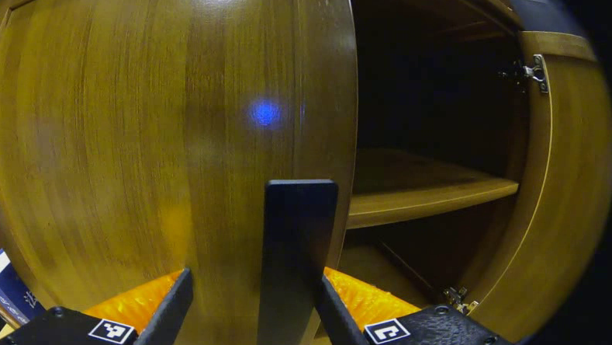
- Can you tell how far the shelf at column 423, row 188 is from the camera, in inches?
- 8.6 inches
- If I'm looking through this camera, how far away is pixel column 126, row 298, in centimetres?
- 8.3 centimetres
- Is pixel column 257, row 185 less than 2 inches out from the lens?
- no
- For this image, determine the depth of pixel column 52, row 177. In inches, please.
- 3.4 inches
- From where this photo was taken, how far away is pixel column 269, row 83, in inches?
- 4.5 inches
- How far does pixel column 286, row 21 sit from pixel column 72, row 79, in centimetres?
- 12.0 centimetres
